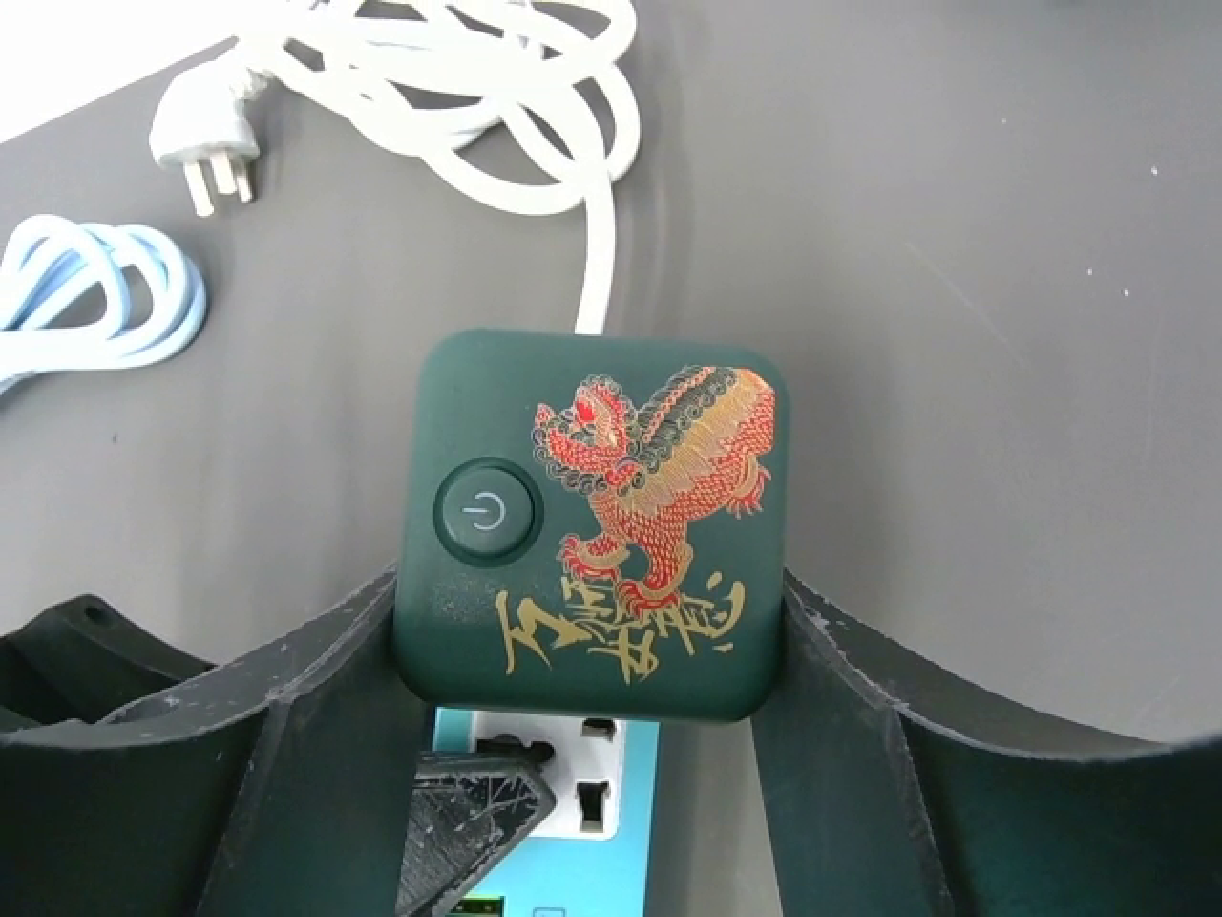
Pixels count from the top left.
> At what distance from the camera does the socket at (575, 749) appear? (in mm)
160 millimetres
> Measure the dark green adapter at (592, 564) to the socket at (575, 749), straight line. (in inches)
2.9 inches
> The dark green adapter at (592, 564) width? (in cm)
5.4 centimetres
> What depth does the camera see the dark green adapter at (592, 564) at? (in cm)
10.5 centimetres
